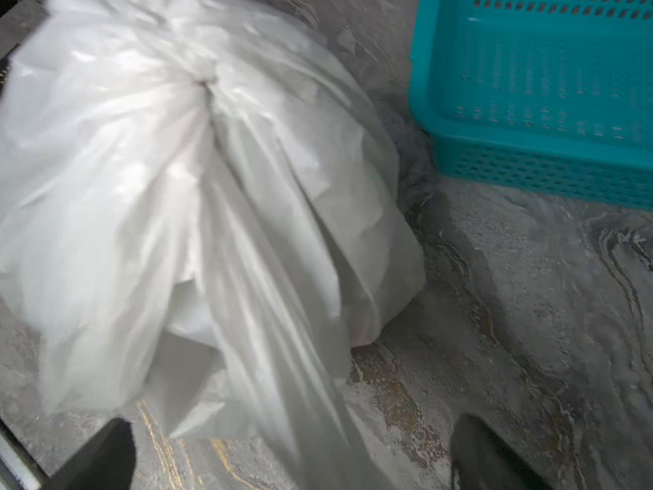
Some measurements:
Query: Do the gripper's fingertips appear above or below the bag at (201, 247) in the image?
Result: below
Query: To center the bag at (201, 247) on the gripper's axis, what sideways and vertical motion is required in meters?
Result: left 0.026m; up 0.038m
